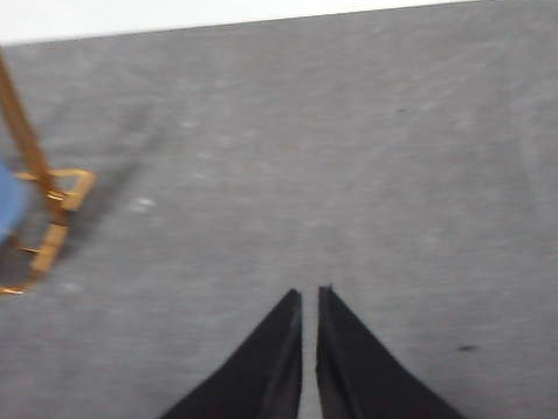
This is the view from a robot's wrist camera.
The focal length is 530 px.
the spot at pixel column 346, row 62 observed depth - 20.9 inches
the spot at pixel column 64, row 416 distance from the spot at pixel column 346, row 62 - 16.1 inches
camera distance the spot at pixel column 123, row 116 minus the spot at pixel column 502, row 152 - 5.1 inches
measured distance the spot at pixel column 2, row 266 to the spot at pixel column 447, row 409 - 12.9 inches
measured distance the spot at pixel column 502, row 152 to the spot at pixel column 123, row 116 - 13.0 inches
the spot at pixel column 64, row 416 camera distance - 9.8 inches
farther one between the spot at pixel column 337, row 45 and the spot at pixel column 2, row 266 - The spot at pixel column 337, row 45
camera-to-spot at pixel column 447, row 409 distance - 3.0 inches
